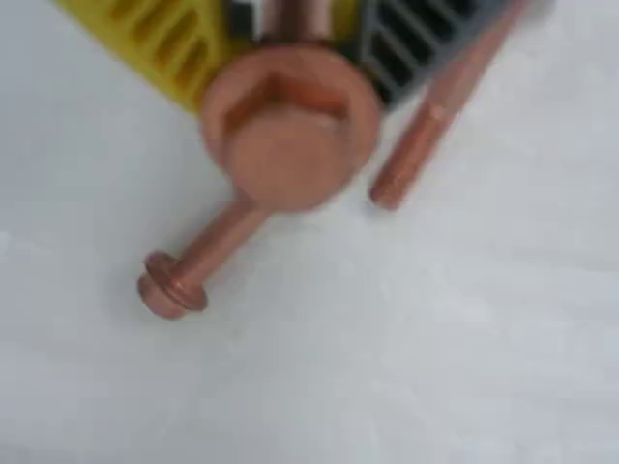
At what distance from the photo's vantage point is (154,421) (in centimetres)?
21.3

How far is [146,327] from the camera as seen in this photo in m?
0.23

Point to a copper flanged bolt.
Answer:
[287,134]

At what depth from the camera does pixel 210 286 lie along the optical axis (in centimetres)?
23.4

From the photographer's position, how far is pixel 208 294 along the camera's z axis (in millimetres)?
232
